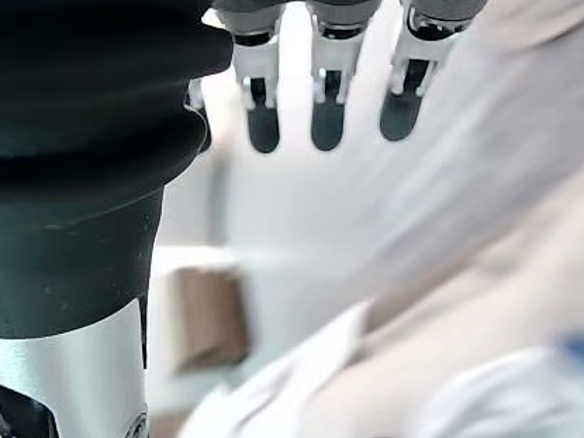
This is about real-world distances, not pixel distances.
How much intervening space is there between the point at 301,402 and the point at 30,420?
29.72 inches

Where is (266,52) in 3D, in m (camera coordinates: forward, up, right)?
(0.142, 0.051, -0.008)

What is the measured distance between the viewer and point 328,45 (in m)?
0.149

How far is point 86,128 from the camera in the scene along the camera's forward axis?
51mm

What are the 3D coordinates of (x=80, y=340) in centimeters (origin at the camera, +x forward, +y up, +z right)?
(5.8, -1.7, -2.9)

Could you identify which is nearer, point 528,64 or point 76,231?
point 76,231

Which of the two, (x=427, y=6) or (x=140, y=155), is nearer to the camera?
(x=140, y=155)

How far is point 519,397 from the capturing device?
0.354m

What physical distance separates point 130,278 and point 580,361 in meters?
0.378

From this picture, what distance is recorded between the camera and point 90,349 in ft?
0.196

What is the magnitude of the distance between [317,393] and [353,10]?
69.2 centimetres

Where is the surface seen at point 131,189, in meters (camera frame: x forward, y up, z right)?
(0.056, 0.004, -0.020)

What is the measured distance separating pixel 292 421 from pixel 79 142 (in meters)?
0.762

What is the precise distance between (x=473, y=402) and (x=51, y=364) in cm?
39.1

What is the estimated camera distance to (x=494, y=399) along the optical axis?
36.2 cm

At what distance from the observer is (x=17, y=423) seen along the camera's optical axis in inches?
2.36

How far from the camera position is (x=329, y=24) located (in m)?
0.134

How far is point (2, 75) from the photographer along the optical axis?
44 millimetres

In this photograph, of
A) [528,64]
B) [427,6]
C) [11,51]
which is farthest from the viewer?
[528,64]

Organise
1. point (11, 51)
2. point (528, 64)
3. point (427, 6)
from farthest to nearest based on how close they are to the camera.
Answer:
1. point (528, 64)
2. point (427, 6)
3. point (11, 51)

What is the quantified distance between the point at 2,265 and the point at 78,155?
16 mm

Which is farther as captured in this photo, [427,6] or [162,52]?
[427,6]

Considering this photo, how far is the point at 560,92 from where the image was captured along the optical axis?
2.536 ft
